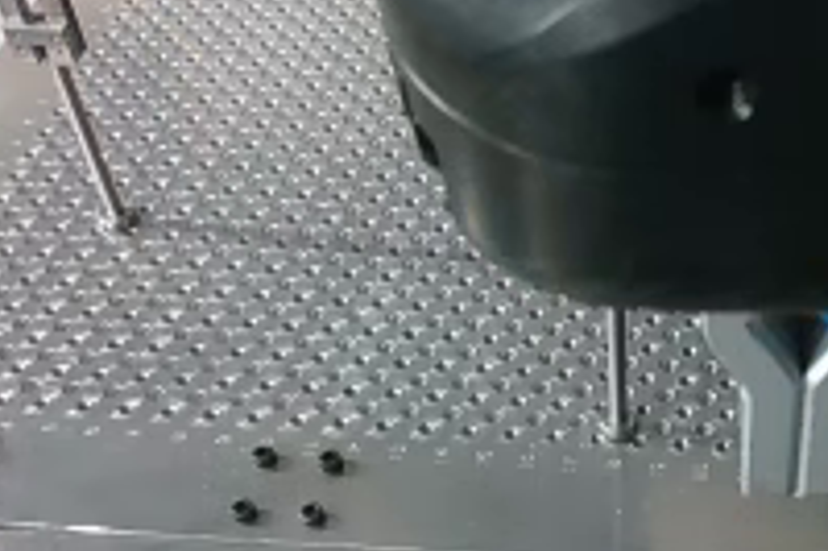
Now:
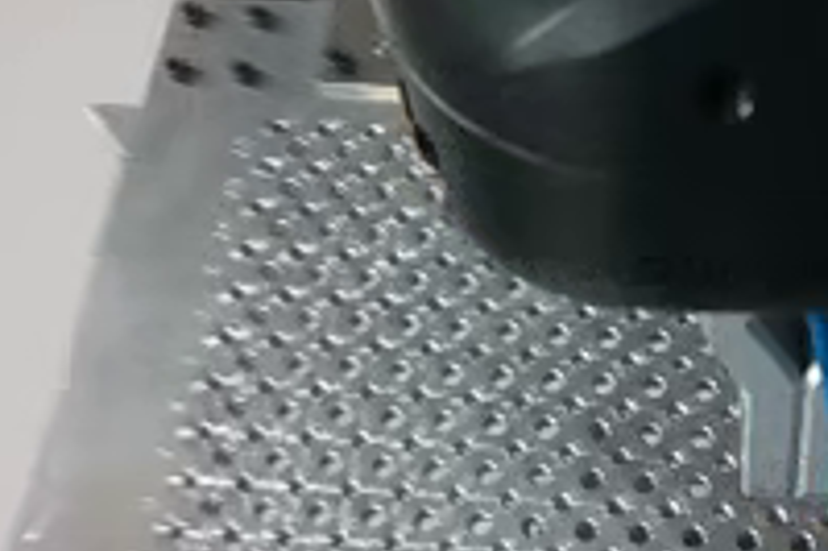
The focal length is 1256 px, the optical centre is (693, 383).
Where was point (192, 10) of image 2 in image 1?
out of view
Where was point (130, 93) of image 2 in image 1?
out of view
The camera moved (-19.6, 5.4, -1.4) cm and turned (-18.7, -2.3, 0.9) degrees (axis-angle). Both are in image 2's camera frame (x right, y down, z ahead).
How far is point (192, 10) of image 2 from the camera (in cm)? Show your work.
Match in image 1: out of view, so can't triangulate
Estimated depth ≈ 56.5 cm
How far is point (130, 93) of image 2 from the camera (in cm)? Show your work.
Match in image 1: out of view, so can't triangulate
Estimated depth ≈ 57.4 cm
